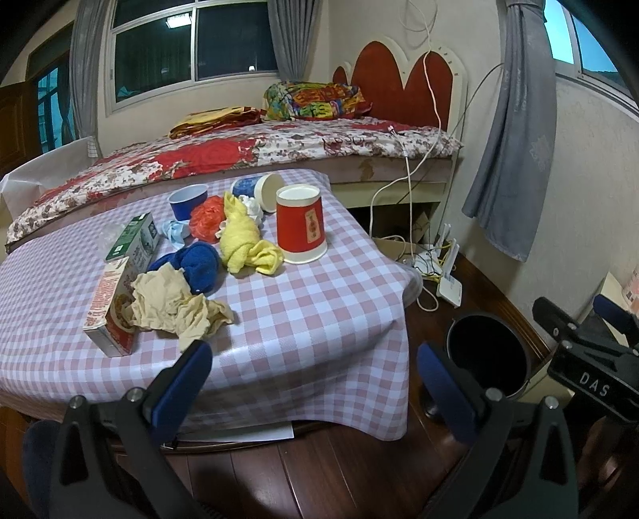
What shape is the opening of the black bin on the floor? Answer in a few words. Round.
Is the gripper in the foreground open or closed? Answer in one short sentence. The gripper jaws are open.
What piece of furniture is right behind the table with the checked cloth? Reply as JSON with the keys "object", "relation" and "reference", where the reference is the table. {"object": "bed", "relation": "behind", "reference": "table with the checked cloth"}
I need to know which of the yellow rag at (244, 241) and the spot at (110, 305) is farther from the camera. From the camera's viewpoint, the farther of the yellow rag at (244, 241) and the spot at (110, 305) is the yellow rag.
